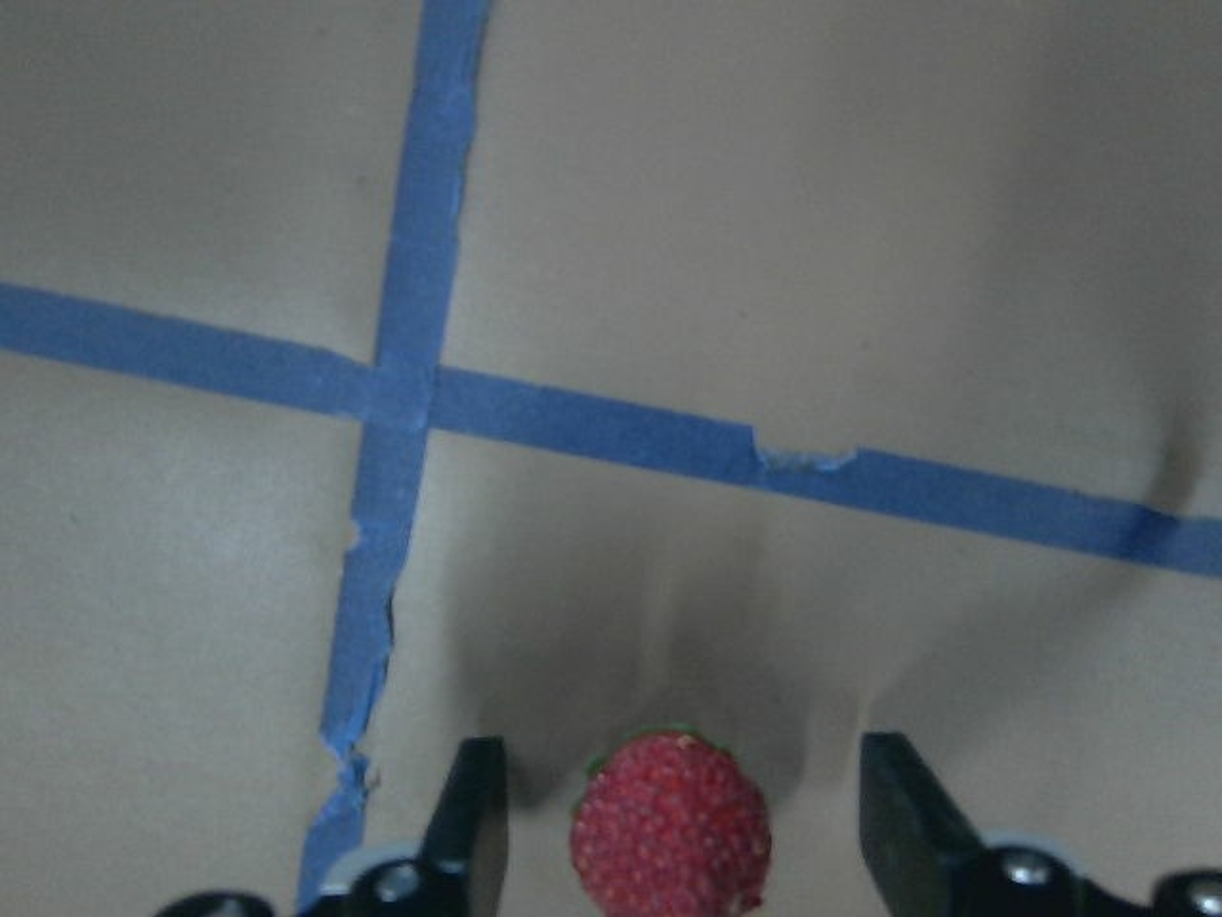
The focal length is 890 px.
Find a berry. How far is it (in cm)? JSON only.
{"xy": [669, 837], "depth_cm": 12.6}
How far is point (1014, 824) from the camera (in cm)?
15.6
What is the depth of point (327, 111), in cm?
12.2
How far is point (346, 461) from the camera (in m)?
0.135
